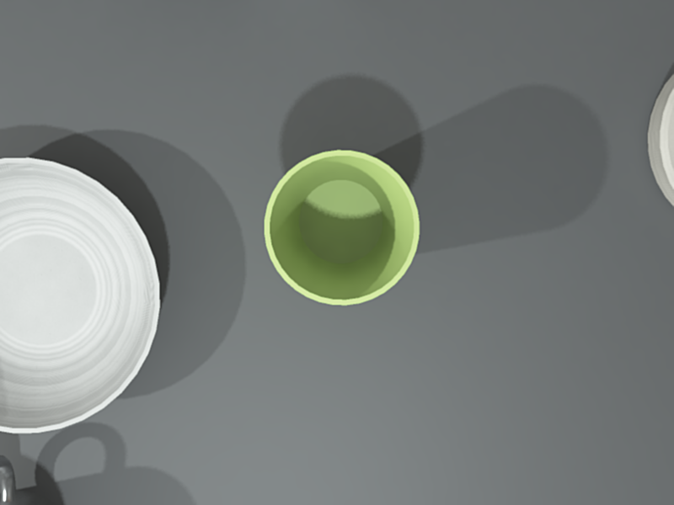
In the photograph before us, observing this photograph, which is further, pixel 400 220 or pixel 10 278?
pixel 10 278

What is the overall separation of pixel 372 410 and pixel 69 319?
21.9cm

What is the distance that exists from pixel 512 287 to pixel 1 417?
355 millimetres

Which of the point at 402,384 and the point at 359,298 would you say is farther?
the point at 402,384

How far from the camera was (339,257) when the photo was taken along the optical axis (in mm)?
723

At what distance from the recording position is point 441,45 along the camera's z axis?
71.8 centimetres

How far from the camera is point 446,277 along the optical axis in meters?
0.728

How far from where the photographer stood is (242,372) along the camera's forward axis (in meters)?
0.732

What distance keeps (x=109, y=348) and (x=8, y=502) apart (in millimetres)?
124

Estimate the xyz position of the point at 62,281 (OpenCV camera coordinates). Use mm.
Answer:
(-189, 20, 724)

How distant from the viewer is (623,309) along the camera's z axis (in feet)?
2.394

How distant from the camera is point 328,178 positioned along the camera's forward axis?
0.702 m

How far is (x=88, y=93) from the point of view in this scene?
72.0 centimetres

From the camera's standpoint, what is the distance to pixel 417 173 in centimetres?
72.4

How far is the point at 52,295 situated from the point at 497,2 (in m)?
0.365

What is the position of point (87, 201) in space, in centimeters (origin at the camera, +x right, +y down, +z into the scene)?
(-16.6, -3.4, 70.0)

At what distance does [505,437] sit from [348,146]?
23.1 centimetres

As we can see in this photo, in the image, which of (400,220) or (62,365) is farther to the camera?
(62,365)

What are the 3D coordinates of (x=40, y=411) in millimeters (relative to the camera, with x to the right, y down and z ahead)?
(-197, 106, 698)

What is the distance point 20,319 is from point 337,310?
0.219 m

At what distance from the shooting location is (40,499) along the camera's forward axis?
2.395ft
